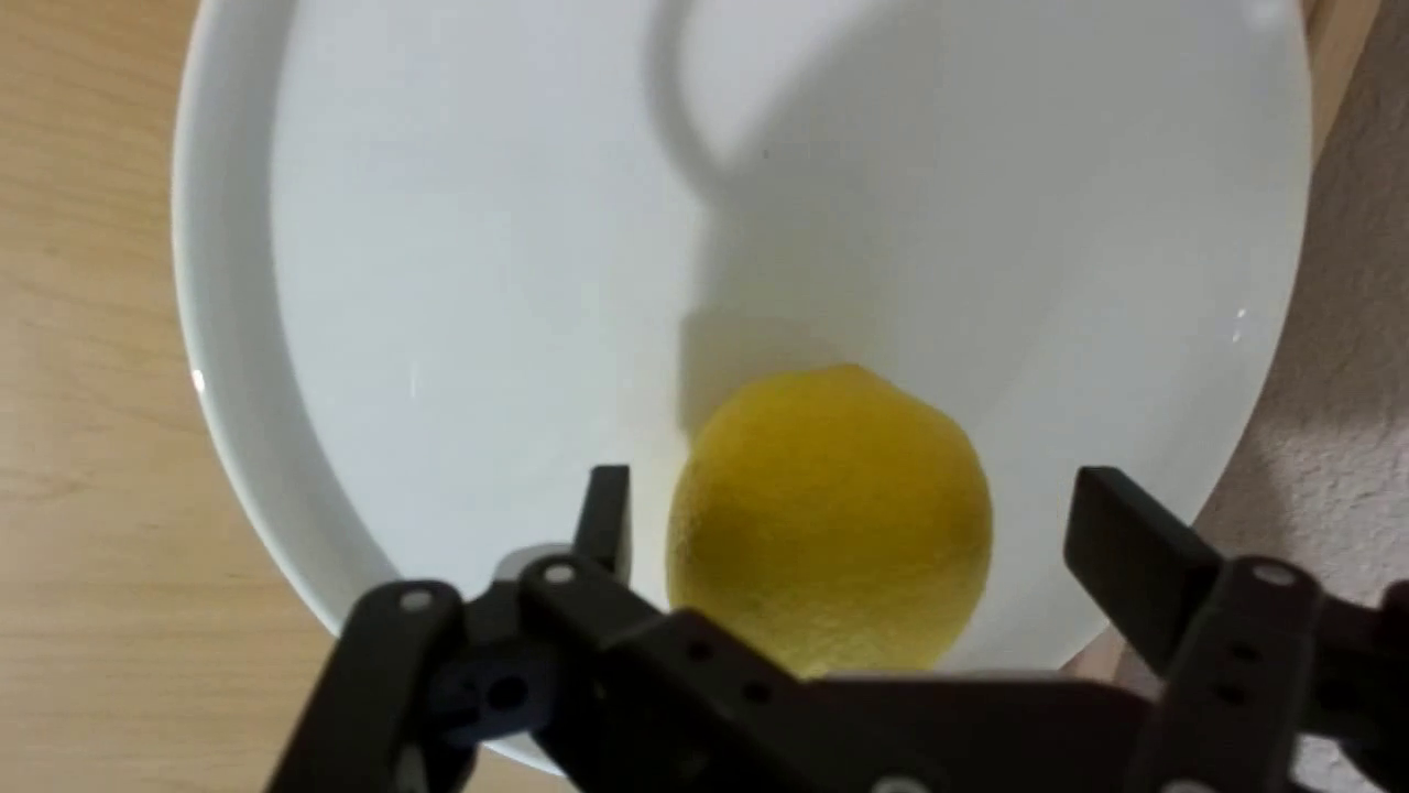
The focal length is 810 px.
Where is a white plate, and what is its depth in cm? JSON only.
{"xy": [550, 210], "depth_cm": 16.7}
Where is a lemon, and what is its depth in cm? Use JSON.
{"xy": [829, 510], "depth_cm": 14.9}
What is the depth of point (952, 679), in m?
0.096
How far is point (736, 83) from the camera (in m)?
0.167
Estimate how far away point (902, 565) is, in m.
0.150
